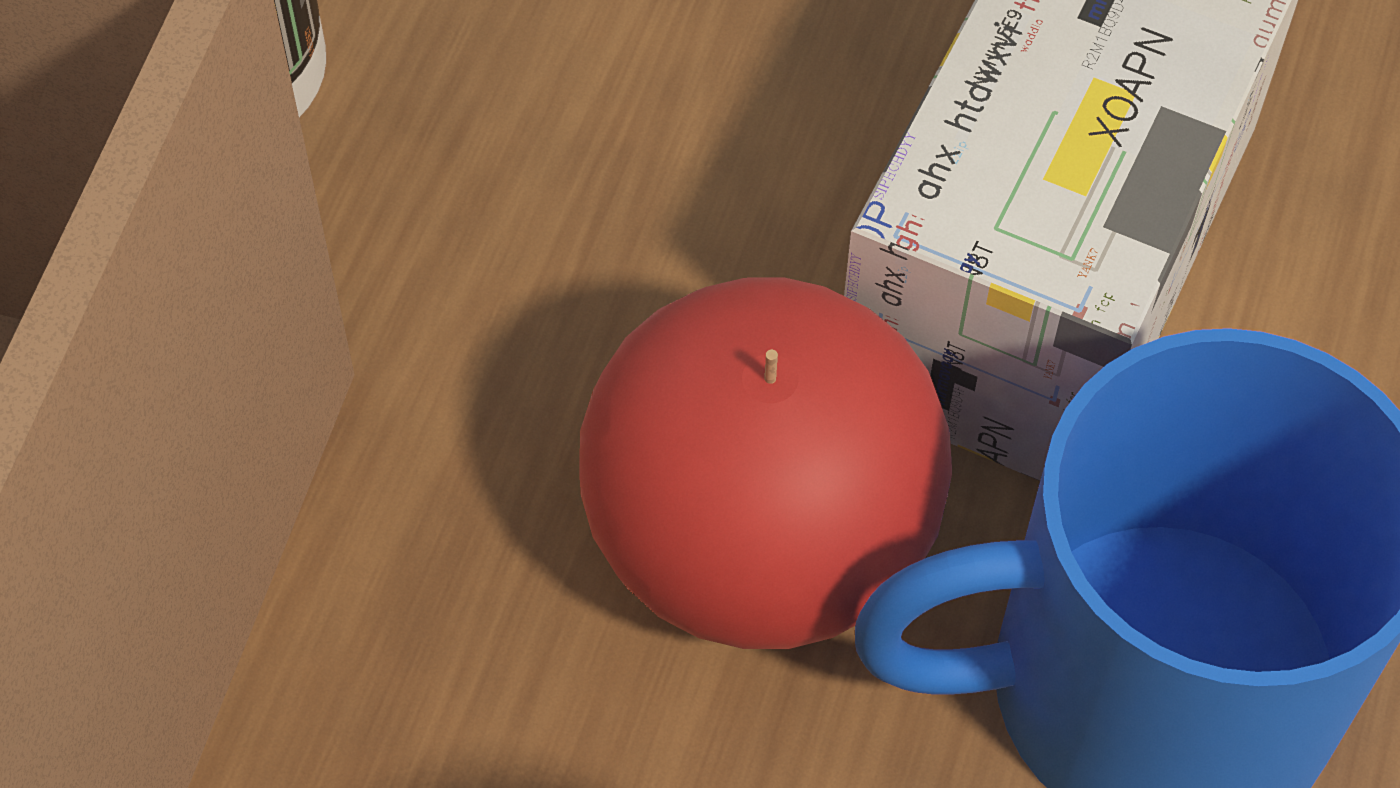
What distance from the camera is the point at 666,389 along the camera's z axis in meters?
0.566

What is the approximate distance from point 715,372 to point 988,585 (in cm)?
7.5

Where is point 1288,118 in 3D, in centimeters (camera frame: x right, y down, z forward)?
(15.4, -7.2, 69.0)

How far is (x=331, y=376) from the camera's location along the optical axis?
63.0 cm

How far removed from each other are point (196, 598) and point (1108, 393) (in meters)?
0.200

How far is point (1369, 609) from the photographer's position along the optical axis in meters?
0.577

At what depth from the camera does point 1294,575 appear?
2.020ft

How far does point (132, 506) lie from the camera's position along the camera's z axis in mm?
512

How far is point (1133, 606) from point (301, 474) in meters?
0.199

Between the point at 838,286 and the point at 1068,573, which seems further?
the point at 838,286

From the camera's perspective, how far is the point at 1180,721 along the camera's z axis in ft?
1.752

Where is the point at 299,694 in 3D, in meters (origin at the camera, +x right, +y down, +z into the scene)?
(-0.093, 0.069, 0.609)

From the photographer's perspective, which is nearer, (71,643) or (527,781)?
(71,643)

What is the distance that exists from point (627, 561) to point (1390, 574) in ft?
0.536

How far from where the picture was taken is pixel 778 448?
0.556 metres

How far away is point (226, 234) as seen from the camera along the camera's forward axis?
52.7 cm

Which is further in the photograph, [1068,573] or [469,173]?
[469,173]
